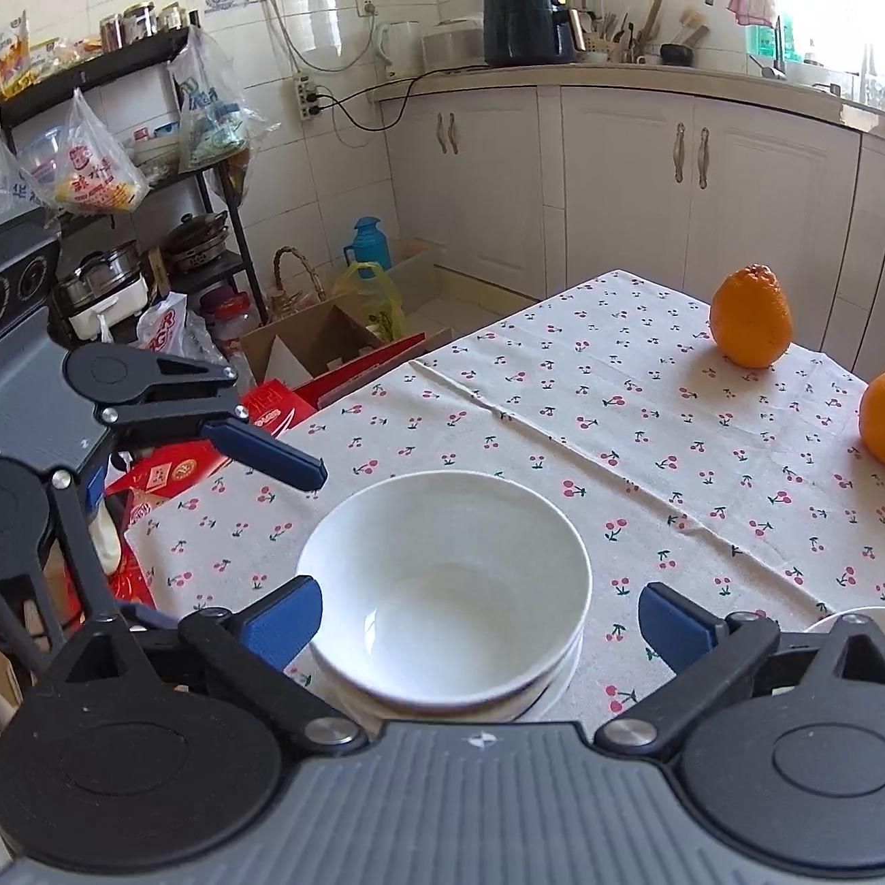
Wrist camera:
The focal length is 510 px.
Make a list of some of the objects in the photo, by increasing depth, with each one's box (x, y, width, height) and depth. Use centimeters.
white bowl: [297, 471, 295, 238]; 19.9 cm
orange fruit: [709, 265, 84, 103]; 38.6 cm
white plastic bag: [168, 27, 111, 144]; 89.2 cm
metal cooking pot: [54, 268, 45, 49]; 93.6 cm
metal cooking pot: [80, 240, 60, 57]; 96.9 cm
white plastic bag: [136, 292, 91, 74]; 102.4 cm
metal cooking pot: [161, 211, 66, 45]; 121.3 cm
wicker basket: [271, 246, 56, 74]; 125.2 cm
metal cooking pot: [164, 228, 63, 45]; 125.7 cm
black metal shelf: [170, 251, 76, 44]; 127.0 cm
white electric kettle: [375, 21, 48, 59]; 130.2 cm
blue plastic jug: [343, 216, 48, 54]; 161.6 cm

